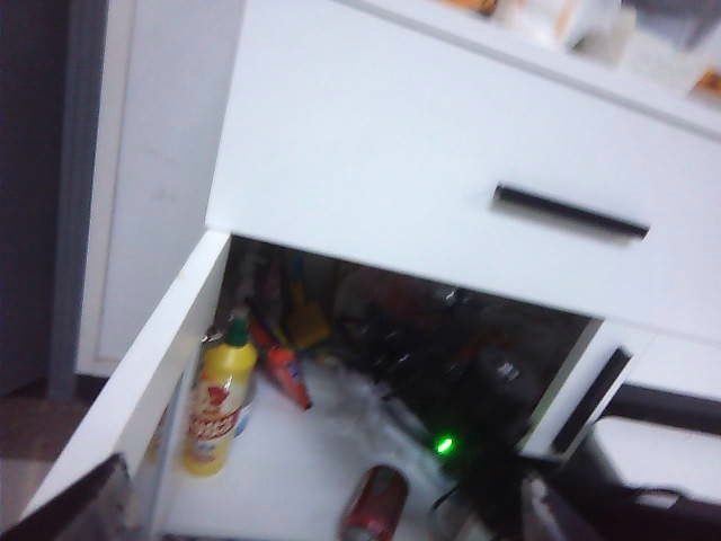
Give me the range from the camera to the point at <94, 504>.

3 in

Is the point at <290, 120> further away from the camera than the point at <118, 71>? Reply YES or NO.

NO

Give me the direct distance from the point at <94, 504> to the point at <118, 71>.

42 in

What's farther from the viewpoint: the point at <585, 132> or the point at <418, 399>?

The point at <418, 399>

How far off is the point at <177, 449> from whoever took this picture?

22 in

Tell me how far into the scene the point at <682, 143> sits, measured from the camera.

17 in

